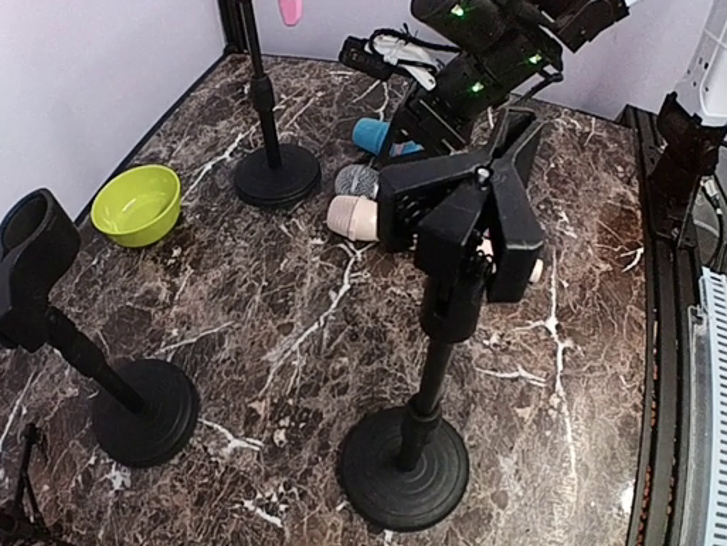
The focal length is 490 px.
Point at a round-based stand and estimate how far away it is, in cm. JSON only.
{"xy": [146, 440], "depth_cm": 41.2}
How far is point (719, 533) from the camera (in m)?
0.332
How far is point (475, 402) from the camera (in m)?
0.428
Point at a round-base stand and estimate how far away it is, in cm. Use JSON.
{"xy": [262, 185], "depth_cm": 56.6}
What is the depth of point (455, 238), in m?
0.125
